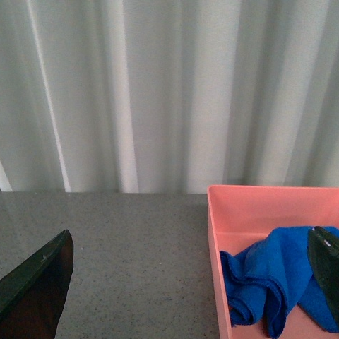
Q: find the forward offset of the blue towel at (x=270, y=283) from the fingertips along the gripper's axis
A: Approx. 16.1 cm.
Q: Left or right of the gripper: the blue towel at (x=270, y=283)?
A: Right.
